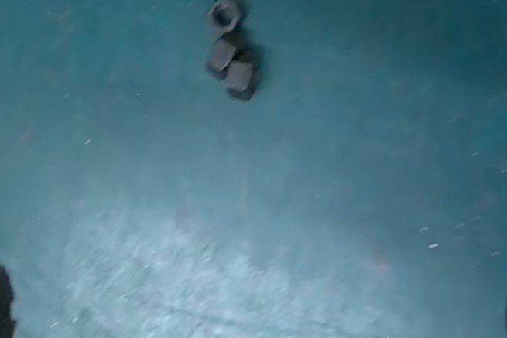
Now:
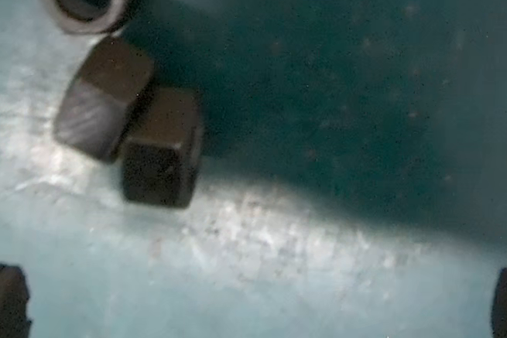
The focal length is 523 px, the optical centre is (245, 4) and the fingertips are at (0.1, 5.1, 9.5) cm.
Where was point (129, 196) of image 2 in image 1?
[227, 95]
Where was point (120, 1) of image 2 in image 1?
[234, 22]
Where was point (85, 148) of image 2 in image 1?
[211, 71]
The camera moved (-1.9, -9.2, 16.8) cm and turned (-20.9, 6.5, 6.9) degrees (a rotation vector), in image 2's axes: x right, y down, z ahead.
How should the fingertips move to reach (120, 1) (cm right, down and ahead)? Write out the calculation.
Match in image 1: (234, 22)
Lens distortion: small
With the camera's turn undone = (234, 22) rotated by (20.9, -6.5, -6.9) degrees = (162, -171)
Disparity in y = -171 - 1 = -172 px
Pixels from centre = -171 - 4 = -175 px
Depth = (focal length * move down - pixels from centre * move ahead) / disparity = (523 * (-9.2) - (-175) * 16.8) / (-172) = (-4811.6 - (-2940)) / (-172) = -1871.6 / (-172) = 10.9 cm
Right of the camera = (x - centre x) * depth / focal length = (120 - 245) * 10.9 / 523 = -2.6 cm
Down from the camera = (y - centre y) * depth / focal length = (1 - 4) * 10.9 / 523 = -0.1 cm
Offset = (right, down, depth) - fingertips = (-2.6, -0.1, 10.9) - (0.1, 5.1, 9.5) = (-2.7, -5.2, 1.4) cm
Between the fingers? no
